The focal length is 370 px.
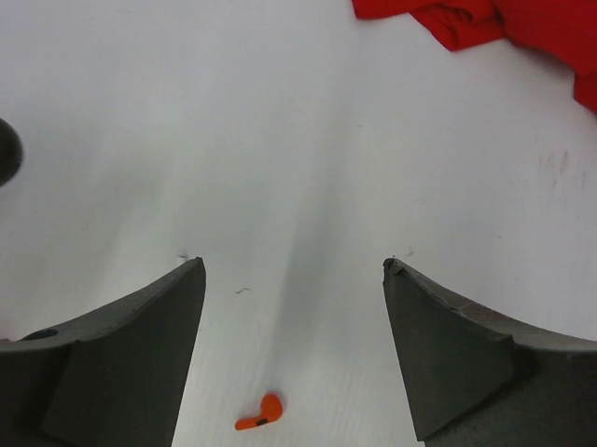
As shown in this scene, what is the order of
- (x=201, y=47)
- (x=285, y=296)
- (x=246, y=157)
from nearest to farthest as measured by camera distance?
(x=285, y=296) → (x=246, y=157) → (x=201, y=47)

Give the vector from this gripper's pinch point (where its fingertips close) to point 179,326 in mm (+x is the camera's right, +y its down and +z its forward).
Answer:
(-36, 16, -34)

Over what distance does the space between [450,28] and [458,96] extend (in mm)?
64

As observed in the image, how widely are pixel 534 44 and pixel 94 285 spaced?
38.7cm

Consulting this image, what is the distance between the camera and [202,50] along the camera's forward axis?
0.978 feet

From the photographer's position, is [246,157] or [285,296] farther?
[246,157]

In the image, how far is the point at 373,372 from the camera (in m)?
0.25

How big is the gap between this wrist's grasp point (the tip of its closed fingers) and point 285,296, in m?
0.11

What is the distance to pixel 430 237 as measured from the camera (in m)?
0.27

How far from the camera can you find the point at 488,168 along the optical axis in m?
0.29

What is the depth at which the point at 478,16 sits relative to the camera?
303 mm

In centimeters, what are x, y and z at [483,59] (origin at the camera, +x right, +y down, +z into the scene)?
(16.0, -14.3, 31.2)

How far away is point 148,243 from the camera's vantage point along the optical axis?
258 millimetres

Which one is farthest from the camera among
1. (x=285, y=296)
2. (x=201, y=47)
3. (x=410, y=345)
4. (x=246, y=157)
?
(x=201, y=47)

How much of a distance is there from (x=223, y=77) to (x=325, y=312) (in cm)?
20.1

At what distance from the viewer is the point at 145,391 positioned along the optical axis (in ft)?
0.29

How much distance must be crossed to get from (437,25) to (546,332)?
31.4 centimetres

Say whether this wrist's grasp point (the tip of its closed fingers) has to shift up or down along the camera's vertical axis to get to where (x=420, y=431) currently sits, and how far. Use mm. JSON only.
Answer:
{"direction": "down", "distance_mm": 45}

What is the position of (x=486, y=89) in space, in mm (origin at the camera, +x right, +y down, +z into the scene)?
(159, -114, 305)

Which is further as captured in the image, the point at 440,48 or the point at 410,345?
the point at 440,48

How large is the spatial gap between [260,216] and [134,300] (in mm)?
173

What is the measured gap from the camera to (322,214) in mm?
271

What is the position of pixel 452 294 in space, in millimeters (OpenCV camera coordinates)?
(44, 20, 104)

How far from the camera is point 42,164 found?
26.8 centimetres

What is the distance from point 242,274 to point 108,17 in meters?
0.24

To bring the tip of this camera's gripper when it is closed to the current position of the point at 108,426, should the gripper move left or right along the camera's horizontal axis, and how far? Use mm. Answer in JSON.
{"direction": "left", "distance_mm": 38}

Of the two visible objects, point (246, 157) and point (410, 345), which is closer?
point (410, 345)
